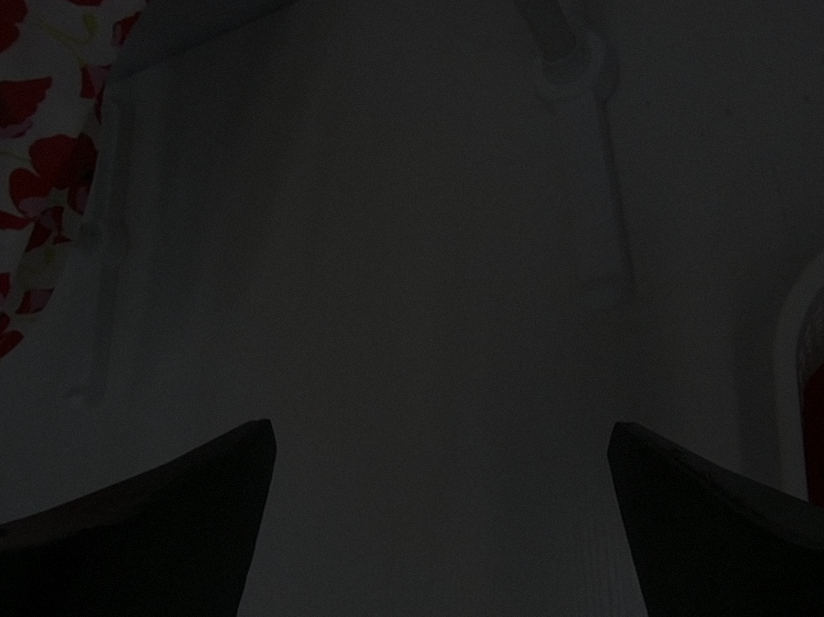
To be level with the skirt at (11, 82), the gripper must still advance 29.0 cm.
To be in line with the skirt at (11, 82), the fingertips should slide 25.7 cm left.
